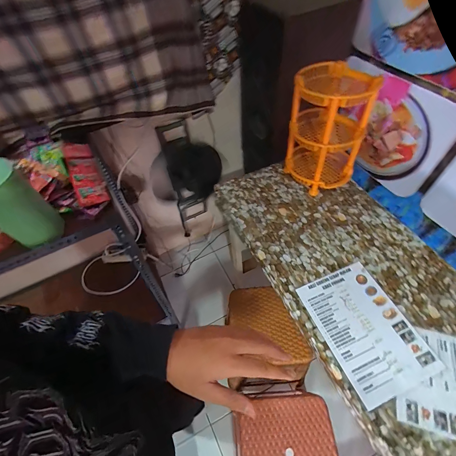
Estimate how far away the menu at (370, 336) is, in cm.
65.6
